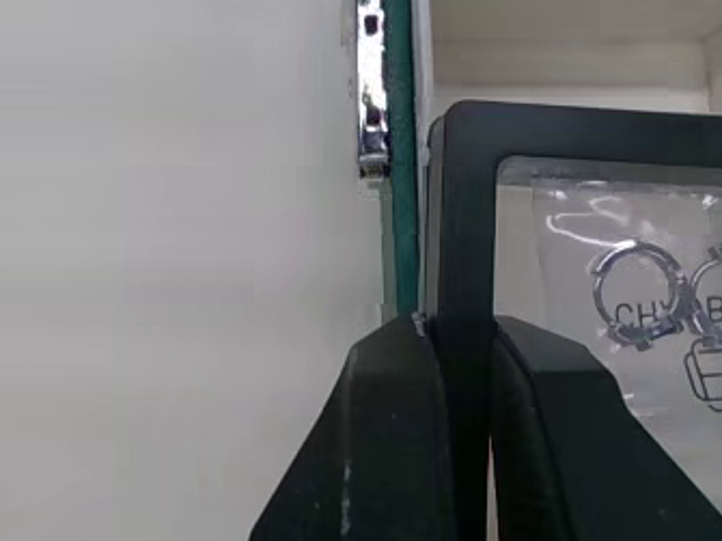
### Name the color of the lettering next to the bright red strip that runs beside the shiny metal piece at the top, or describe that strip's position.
The strip beside the shiny metal piece is dark green, not bright red, and it runs vertically near the top center.

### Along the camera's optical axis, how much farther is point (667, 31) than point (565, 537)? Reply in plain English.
My estimate is 5.3 inches.

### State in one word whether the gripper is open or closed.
Closed

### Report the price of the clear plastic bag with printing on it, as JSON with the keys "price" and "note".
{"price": null, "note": "The price can't be told from the photo."}

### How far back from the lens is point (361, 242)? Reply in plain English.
About 8.0 inches from the camera.

